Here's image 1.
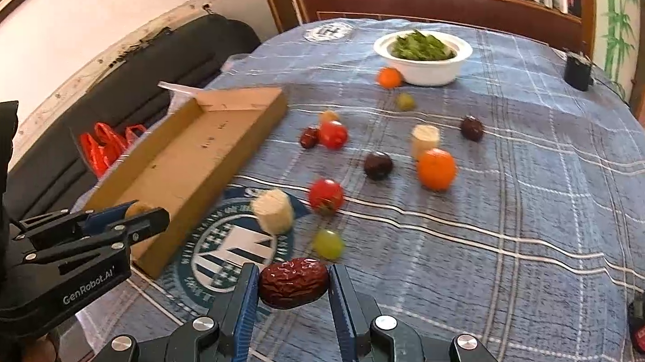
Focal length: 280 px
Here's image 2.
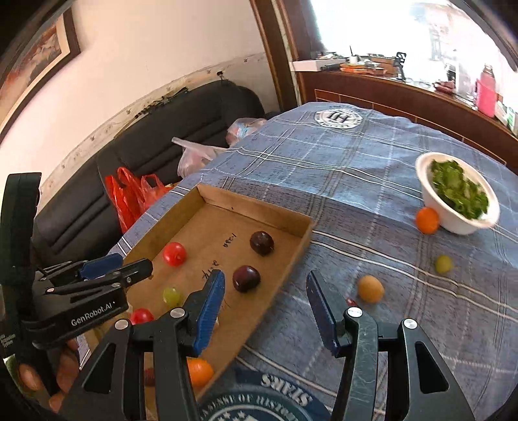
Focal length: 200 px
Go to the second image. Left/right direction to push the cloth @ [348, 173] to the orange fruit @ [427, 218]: right.
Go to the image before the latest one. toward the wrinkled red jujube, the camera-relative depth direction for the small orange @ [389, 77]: closer
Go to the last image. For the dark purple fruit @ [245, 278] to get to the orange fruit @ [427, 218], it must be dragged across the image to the right.
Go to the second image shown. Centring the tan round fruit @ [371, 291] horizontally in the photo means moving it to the left.
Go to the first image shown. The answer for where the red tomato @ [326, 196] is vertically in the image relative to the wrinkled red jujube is up.
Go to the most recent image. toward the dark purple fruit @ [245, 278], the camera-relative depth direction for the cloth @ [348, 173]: closer
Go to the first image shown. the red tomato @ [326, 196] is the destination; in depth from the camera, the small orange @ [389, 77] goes closer
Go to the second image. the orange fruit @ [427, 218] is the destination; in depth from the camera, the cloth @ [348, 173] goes closer
